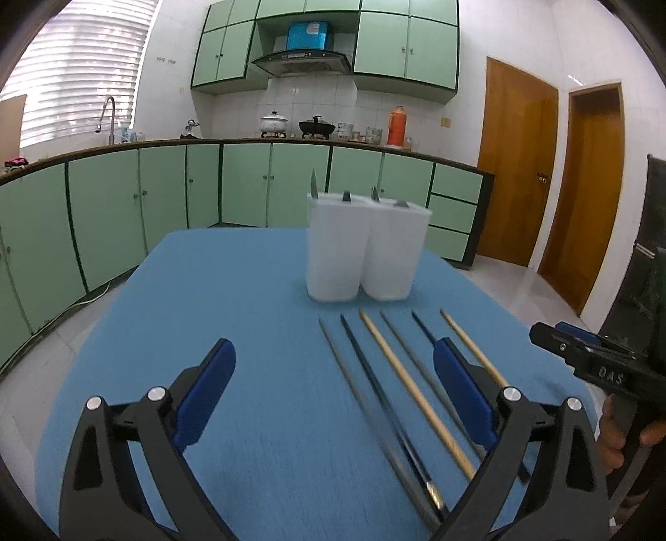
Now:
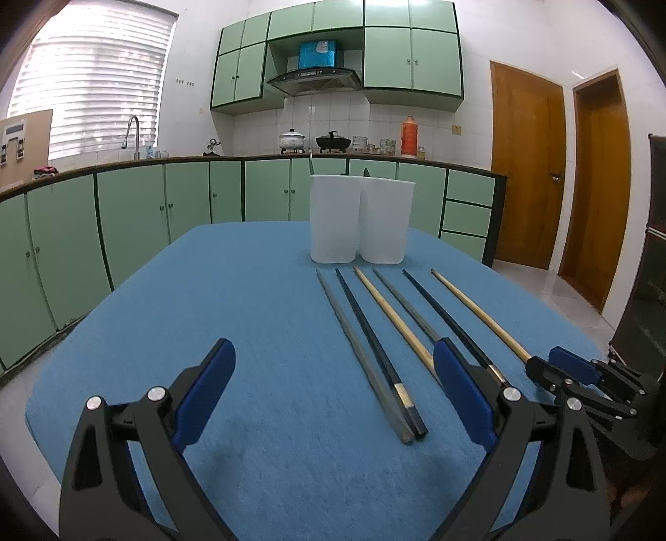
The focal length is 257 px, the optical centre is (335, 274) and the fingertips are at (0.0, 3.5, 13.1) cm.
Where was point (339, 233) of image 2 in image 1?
[343, 268]
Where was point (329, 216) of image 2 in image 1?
[335, 246]
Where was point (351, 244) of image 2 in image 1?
[355, 279]
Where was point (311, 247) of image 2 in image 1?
[308, 278]
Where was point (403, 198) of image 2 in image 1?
[417, 230]
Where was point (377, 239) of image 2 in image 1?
[384, 273]
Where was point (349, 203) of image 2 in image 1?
[356, 236]
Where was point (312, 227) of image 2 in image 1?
[310, 257]
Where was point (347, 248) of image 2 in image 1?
[351, 283]
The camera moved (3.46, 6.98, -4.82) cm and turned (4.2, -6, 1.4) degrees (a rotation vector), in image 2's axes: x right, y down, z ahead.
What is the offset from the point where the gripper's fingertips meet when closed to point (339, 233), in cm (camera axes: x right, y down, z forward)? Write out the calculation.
Match in image 1: (343, 268)
Lens distortion: small
Without the rotation = (343, 268) rotated by (-4.2, 6, -1.4) degrees = (370, 286)
Parallax in y = 286 - 233 = 53 px
Pixels from centre = 286 - 274 = 12 px
Depth = (focal length × move down - pixels from centre × move ahead) / parallax = (257 × 6.98 - 12 × (-4.82)) / 53 = (1793.86 - (-57.84)) / 53 = 1851.7 / 53 = 34.9 cm
Right of the camera = (x - centre x) × depth / focal length = (339 - 335) × 34.9 / 257 = 0.5 cm
Down from the camera = (y - centre y) × depth / focal length = (233 - 274) × 34.9 / 257 = -5.6 cm
From the fingertips = (right, down, depth) - fingertips = (0.5, -5.6, 34.9) - (0.0, 3.5, 13.1) = (0.5, -9.1, 21.8) cm
Between the fingers? no
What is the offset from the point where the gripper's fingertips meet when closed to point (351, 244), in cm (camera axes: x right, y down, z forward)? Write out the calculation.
Match in image 1: (355, 279)
Lens distortion: small
Without the rotation = (355, 279) rotated by (-4.2, 6, -1.4) degrees = (383, 297)
Parallax in y = 297 - 244 = 53 px
Pixels from centre = 297 - 274 = 23 px
Depth = (focal length × move down - pixels from centre × move ahead) / parallax = (257 × 6.98 - 23 × (-4.82)) / 53 = (1793.86 - (-110.86)) / 53 = 1904.72 / 53 = 35.9 cm
Right of the camera = (x - centre x) × depth / focal length = (351 - 335) × 35.9 / 257 = 2.2 cm
Down from the camera = (y - centre y) × depth / focal length = (244 - 274) × 35.9 / 257 = -4.2 cm
From the fingertips = (right, down, depth) - fingertips = (2.2, -4.2, 35.9) - (0.0, 3.5, 13.1) = (2.2, -7.7, 22.8) cm
Between the fingers? no
